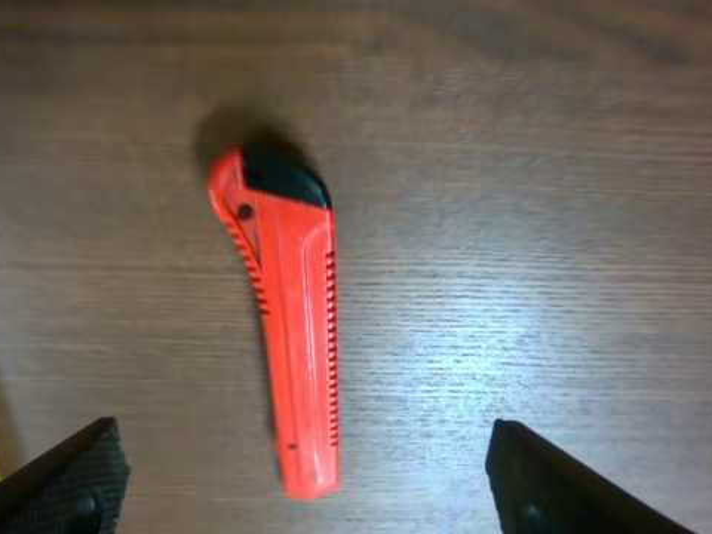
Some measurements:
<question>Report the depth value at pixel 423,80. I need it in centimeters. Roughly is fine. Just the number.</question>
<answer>15</answer>
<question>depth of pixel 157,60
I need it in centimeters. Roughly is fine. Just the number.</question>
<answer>14</answer>
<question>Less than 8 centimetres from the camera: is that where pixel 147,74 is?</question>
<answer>No</answer>
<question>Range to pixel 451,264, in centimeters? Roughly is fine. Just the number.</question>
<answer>18</answer>
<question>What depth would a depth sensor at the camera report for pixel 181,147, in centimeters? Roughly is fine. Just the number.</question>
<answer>15</answer>
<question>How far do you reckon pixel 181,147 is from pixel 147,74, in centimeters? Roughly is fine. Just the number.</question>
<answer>2</answer>
